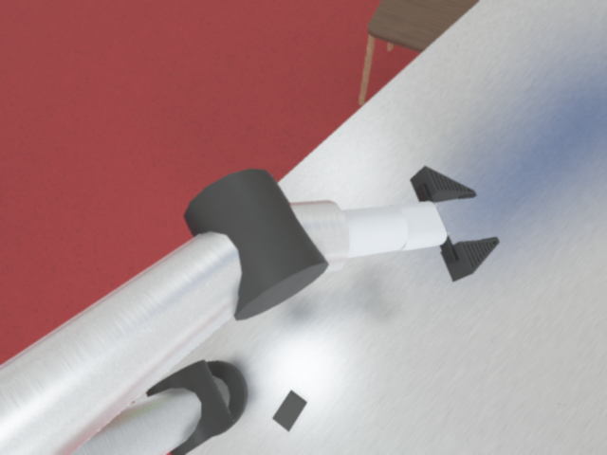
Operator: Estimate how far from the lens the block at 289,410 is. Tell me briefly.
Robot: That's 22.4 in.
Operator: What is the distance between the camera and the spot at 36,329? Tell me briefly.
Robot: Close to 61.8 in.
Operator: Which has the lower depth value, the spot at 447,191 or the spot at 59,314? Tell me briefly.
Robot: Pretty sure it's the spot at 447,191.
Operator: i need the depth for the spot at 422,219
Tell me briefly.
Robot: Roughly 14.0 in from the viewpoint.
Operator: Estimate depth: the spot at 355,19. Tell me briefly.
Robot: The depth is 79.8 in.
Operator: Determine whether the spot at 297,197 is positioned at a distance of less than 50 in from the camera.
Robot: Yes
Operator: How far does the spot at 174,9 lie from the point of view of this shot? Tell me briefly.
Robot: The depth is 83.2 in.
Operator: Distance from the spot at 36,329 to the block at 289,410? Tell me briefly.
Robot: That's roughly 60.0 in.
